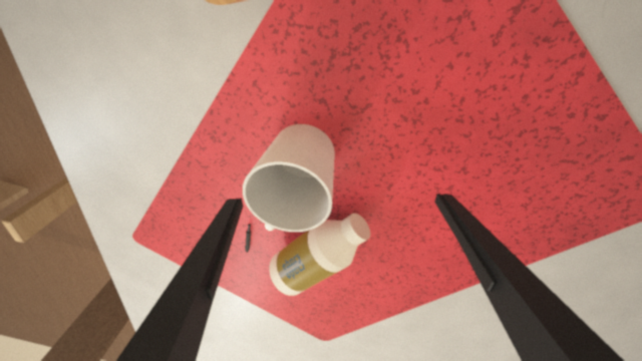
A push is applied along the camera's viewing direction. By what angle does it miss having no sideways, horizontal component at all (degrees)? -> 37
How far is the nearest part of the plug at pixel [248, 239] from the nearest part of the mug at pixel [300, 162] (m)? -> 0.074
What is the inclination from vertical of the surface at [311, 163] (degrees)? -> 3
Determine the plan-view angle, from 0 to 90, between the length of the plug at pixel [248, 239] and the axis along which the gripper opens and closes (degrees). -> 78
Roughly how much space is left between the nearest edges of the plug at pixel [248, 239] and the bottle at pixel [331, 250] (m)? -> 0.038
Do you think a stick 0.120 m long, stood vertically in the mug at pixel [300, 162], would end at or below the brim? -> No
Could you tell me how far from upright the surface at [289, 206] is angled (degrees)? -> 4
